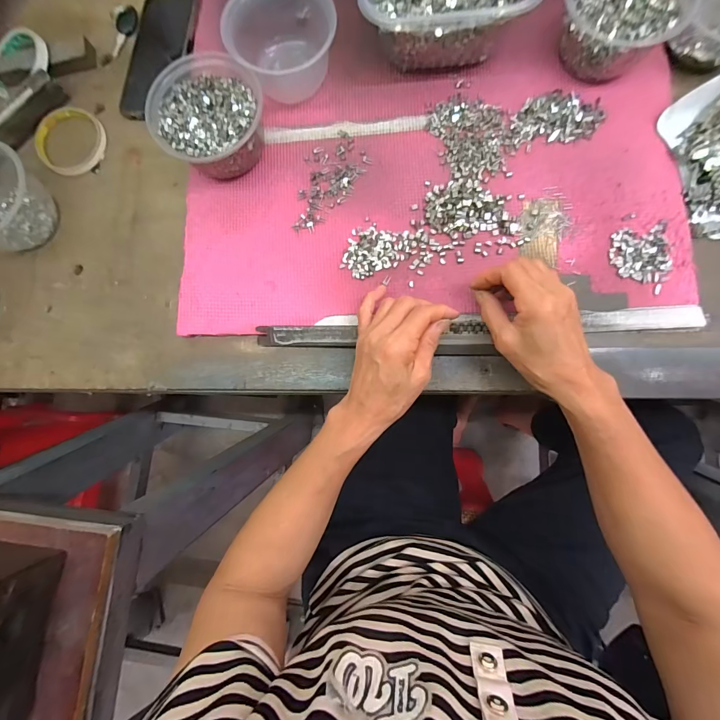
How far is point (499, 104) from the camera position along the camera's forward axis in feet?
1.265

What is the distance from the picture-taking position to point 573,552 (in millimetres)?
481

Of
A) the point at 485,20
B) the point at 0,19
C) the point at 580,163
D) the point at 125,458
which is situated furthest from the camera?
the point at 125,458

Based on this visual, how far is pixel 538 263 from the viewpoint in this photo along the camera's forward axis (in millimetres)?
312

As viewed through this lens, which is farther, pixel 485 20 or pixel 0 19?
pixel 0 19

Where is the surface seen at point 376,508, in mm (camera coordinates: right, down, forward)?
(24, 217, 520)

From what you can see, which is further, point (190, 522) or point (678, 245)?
point (190, 522)

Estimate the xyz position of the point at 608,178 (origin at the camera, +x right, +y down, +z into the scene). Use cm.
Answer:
(25.6, -18.8, 36.8)

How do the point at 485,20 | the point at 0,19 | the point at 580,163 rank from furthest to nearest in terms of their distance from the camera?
the point at 0,19 > the point at 580,163 > the point at 485,20

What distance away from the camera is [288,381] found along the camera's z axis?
381mm

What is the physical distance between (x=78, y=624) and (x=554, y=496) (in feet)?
2.082

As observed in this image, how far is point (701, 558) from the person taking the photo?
0.870 ft

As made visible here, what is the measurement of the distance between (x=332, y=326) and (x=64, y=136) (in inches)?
16.61

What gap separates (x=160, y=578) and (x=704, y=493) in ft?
4.207

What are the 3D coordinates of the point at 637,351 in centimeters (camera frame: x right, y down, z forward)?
(27.1, -0.8, 34.8)

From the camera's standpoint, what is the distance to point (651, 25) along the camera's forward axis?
0.332m

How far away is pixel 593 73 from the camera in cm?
36.6

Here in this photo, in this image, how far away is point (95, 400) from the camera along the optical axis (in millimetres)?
1240

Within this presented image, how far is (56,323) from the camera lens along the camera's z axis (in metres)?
0.407

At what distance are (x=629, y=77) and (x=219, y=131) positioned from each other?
0.433 meters

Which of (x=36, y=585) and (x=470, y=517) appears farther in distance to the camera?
(x=470, y=517)

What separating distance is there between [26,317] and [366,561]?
48.8 centimetres

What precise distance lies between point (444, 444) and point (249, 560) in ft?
1.189
